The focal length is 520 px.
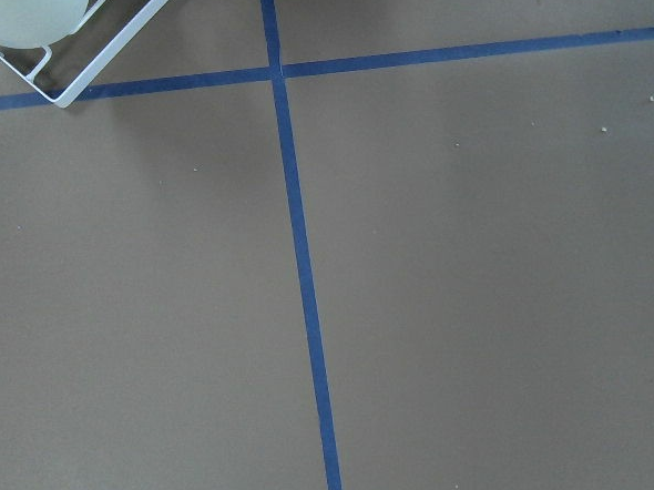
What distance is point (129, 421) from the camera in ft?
1.179

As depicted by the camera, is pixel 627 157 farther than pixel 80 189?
Yes

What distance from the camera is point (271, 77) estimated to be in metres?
0.375

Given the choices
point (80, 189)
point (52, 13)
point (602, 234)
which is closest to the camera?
point (52, 13)

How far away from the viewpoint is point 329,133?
0.378m

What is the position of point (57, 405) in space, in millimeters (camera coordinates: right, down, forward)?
(-186, 111, 357)

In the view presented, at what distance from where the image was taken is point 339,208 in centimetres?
37.6

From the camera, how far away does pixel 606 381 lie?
38.4cm

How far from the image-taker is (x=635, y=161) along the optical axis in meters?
0.392

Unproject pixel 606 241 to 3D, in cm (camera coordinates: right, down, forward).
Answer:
(21.3, -0.3, 38.8)

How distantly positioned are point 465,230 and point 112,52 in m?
0.280

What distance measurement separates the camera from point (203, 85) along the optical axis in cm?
37.2

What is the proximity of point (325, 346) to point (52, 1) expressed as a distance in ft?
0.864

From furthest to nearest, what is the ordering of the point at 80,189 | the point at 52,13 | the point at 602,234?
the point at 602,234, the point at 80,189, the point at 52,13

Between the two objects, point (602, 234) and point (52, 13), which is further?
point (602, 234)

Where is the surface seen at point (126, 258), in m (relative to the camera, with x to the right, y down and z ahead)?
(-0.140, 0.010, 0.364)

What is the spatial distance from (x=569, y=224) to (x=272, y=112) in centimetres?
23.7

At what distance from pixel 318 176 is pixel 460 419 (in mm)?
206

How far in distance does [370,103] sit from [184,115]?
134 millimetres

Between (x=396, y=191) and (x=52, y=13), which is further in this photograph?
(x=396, y=191)

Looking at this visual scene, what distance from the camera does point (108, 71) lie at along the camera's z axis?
36.8 cm

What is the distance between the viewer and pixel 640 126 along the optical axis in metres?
0.394

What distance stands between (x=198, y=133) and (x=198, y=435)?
0.700ft
